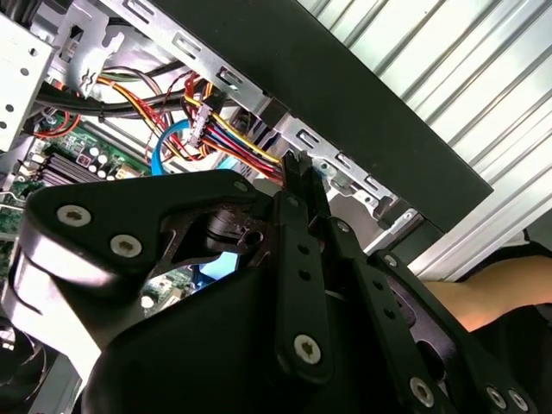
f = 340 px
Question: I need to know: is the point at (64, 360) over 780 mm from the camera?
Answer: nope

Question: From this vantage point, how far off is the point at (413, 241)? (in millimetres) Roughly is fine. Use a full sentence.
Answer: The estimated depth of the point at (413, 241) from the camera is 205 mm.

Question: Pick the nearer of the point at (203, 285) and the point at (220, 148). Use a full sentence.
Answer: For the point at (203, 285) versus the point at (220, 148), closer to the camera is the point at (220, 148).

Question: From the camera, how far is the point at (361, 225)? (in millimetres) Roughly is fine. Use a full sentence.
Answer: The photo places the point at (361, 225) at a depth of 261 mm.

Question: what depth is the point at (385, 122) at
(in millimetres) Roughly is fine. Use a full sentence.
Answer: In camera coordinates, the point at (385, 122) has a depth of 166 mm.

